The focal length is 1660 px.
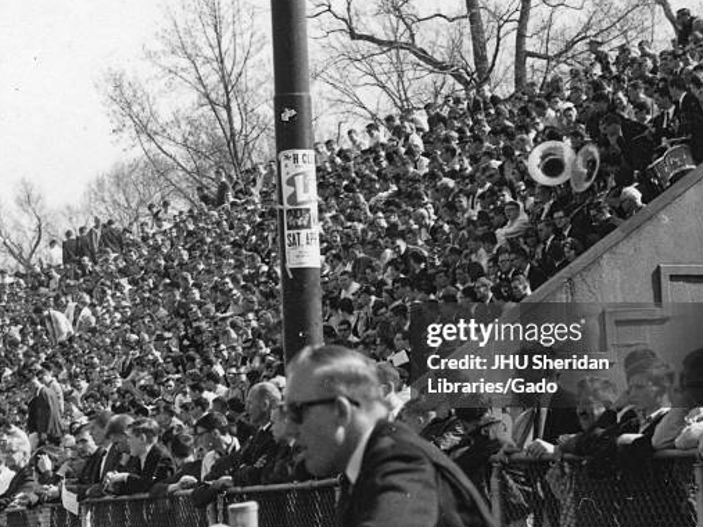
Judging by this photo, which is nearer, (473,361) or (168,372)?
(473,361)

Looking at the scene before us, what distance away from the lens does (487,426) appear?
8970 millimetres

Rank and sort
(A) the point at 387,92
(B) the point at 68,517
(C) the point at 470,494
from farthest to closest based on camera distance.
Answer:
(A) the point at 387,92, (B) the point at 68,517, (C) the point at 470,494

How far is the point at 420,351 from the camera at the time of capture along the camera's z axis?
1577 cm

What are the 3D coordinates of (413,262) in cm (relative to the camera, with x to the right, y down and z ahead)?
(71, -1, 1904)

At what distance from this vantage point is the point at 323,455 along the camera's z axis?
162 inches

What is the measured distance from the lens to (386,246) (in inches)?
834

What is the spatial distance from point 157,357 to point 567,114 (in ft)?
26.2

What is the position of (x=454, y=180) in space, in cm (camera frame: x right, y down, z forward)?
(140, -112, 2264)

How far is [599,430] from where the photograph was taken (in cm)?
805

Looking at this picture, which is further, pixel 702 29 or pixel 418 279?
pixel 702 29

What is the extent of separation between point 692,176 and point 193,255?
17.5 metres

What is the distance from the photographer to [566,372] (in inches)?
534

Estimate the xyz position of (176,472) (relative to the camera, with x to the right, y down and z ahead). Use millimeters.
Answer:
(-1259, 1504, 11966)

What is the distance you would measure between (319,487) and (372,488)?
209 inches

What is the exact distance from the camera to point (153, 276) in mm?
32961

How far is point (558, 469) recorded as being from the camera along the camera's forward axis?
8082 millimetres

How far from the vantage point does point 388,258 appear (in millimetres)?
20693

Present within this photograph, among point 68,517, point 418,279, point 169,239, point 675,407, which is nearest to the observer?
point 675,407

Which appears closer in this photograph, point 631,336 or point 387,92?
point 631,336

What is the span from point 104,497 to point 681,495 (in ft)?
19.5

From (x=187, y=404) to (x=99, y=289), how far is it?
644 inches

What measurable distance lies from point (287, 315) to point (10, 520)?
708 cm
